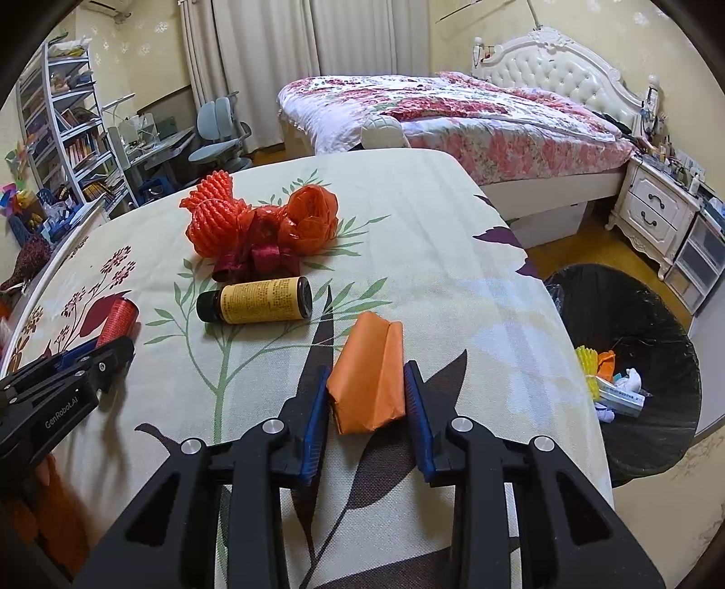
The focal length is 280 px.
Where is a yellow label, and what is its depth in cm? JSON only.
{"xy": [255, 301], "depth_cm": 14.3}
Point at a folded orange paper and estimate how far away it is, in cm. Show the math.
Position in the image: (369, 376)
Edge pixels: (331, 373), (403, 371)
Span in the image = sqrt((403 - 331)^2 + (373 - 371)^2) = 72 px
Physical span: about 3.0 cm
Depth = focal length * physical span / span in the image = 280 * 3.0 / 72 = 11.7 cm
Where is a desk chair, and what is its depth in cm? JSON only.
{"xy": [218, 131], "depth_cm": 181.6}
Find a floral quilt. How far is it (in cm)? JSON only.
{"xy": [453, 118], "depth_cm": 58.0}
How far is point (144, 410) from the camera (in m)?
0.119
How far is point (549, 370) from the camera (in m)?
0.128
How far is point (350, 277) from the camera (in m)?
0.178
